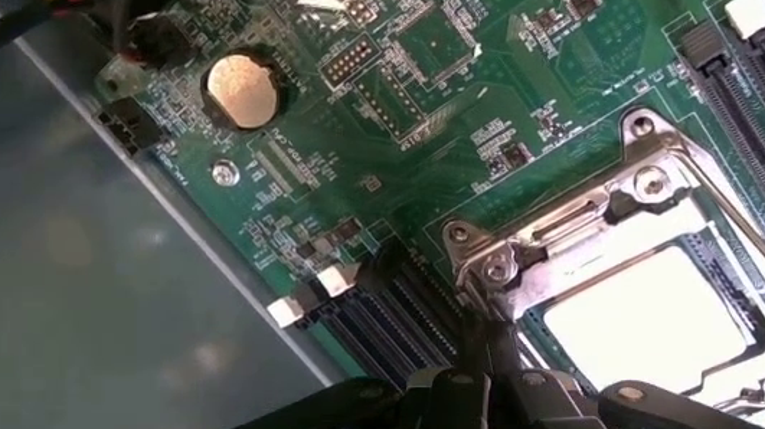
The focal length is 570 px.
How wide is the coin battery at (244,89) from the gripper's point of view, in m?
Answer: 0.020 m
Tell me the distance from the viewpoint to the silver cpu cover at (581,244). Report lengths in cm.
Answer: 14.4 cm
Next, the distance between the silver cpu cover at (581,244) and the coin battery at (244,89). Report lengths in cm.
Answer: 9.6 cm
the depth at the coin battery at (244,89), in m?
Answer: 0.148 m
